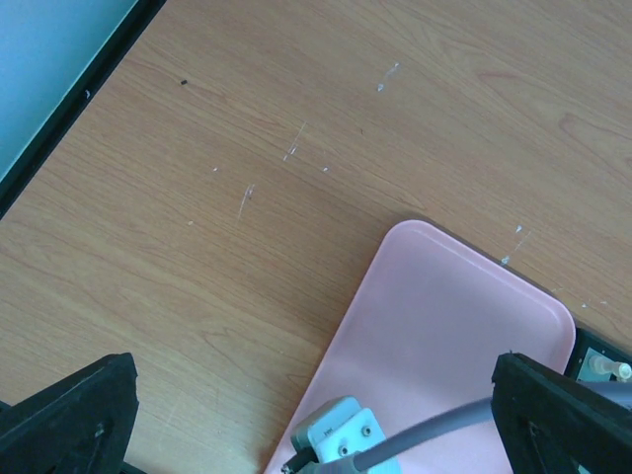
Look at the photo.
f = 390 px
The gripper's remaining advance to be level with the pink tray near (437, 310) is 9.4 inches.
Centering the tool tip on the pink tray near (437, 310) calls for a sideways translation of 4.7 inches to the right.
